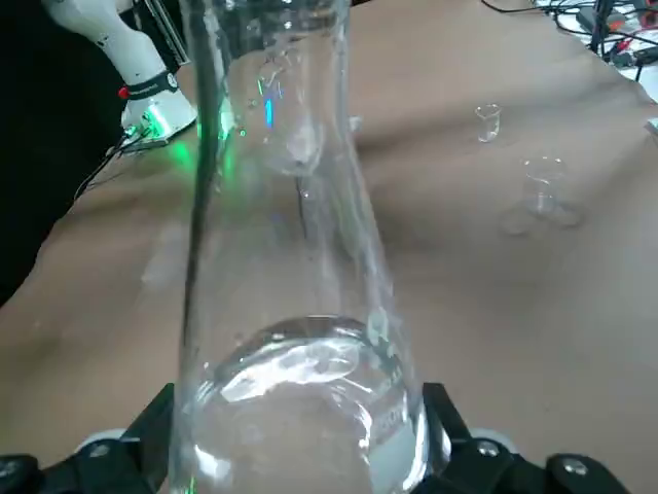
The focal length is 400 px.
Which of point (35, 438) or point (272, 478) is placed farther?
point (35, 438)

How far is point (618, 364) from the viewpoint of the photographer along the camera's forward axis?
0.372m

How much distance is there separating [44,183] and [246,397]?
0.996m

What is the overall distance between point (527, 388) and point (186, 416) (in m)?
0.352

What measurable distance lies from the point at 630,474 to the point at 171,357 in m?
0.504

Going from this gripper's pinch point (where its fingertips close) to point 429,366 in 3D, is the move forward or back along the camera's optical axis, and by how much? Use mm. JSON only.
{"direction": "forward", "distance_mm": 268}

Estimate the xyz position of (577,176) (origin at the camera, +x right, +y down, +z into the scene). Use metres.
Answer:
(0.347, -0.101, 0.555)

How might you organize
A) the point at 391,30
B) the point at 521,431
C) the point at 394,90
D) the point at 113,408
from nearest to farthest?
the point at 521,431, the point at 113,408, the point at 394,90, the point at 391,30

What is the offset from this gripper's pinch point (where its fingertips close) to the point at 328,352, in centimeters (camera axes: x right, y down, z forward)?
(0.8, -1.2, 0.8)

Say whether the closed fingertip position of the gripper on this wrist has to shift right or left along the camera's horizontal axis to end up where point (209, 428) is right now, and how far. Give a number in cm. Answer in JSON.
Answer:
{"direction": "left", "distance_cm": 3.3}

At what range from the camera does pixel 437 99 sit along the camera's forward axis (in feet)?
2.679

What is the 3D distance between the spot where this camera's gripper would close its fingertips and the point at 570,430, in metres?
0.309

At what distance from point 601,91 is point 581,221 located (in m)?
0.331

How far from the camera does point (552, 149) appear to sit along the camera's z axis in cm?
60.7

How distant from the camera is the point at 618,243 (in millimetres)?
462

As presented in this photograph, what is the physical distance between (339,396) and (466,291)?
366mm

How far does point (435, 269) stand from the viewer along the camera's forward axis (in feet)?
1.680

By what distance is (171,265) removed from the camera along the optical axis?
678 millimetres

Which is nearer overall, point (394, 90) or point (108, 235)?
point (108, 235)

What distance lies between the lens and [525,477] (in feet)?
0.307

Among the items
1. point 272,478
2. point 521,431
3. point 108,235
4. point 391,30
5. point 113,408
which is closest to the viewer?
point 272,478

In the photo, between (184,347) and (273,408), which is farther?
(184,347)

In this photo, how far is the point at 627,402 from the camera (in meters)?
0.349

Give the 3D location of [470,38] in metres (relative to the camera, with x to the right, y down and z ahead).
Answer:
(0.349, -0.523, 0.985)

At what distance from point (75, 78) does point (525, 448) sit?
119.3 cm

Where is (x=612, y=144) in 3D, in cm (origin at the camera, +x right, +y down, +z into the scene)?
(41.4, -15.3, 57.9)

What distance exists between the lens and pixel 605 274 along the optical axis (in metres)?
0.440
